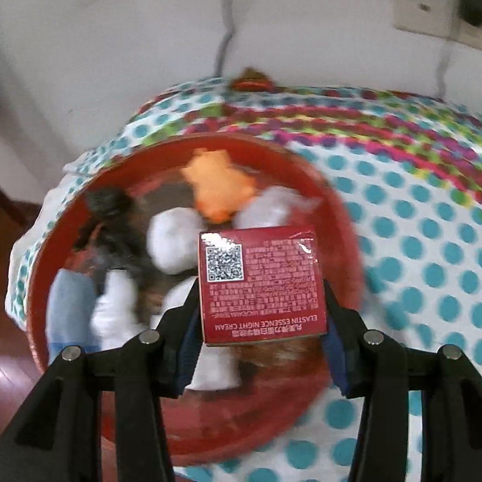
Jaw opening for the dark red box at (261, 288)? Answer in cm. ~4.3 centimeters.
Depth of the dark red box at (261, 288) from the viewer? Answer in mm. ~91 millimeters.
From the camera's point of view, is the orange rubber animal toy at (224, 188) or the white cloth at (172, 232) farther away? The orange rubber animal toy.
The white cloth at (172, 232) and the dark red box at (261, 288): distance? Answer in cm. ~14.3 centimeters.
